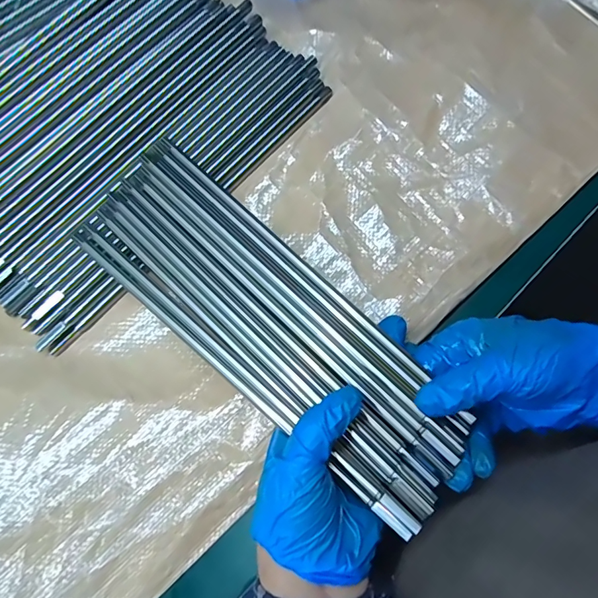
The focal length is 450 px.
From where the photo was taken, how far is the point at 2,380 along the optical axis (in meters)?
0.297

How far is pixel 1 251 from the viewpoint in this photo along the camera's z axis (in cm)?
30.8

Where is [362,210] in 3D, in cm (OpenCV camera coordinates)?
(4.7, -6.5, 33.2)

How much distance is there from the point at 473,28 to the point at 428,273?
0.211m

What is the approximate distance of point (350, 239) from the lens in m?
0.324

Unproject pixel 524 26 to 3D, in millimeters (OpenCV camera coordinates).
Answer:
(181, -218, 359)

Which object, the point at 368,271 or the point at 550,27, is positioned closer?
the point at 368,271

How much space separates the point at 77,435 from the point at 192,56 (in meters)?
0.288

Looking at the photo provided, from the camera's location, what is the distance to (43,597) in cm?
26.9

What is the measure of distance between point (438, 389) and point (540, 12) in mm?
326

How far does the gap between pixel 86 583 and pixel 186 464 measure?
89 mm

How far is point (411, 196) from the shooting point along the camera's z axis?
33.4 centimetres

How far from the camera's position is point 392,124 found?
34.3 cm

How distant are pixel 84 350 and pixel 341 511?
20.0 centimetres

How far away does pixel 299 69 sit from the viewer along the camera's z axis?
13.87 inches

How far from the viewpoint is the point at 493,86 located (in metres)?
0.344

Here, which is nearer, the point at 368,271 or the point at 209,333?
the point at 209,333

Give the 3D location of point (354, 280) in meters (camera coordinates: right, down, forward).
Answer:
(0.039, -0.013, 0.315)

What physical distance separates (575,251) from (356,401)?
949 millimetres

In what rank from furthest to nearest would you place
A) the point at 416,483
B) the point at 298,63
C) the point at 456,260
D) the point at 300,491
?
the point at 298,63 → the point at 456,260 → the point at 416,483 → the point at 300,491

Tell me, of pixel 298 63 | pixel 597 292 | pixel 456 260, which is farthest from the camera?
pixel 597 292

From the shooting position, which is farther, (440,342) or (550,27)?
(550,27)

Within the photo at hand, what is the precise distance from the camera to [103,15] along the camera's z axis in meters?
0.340
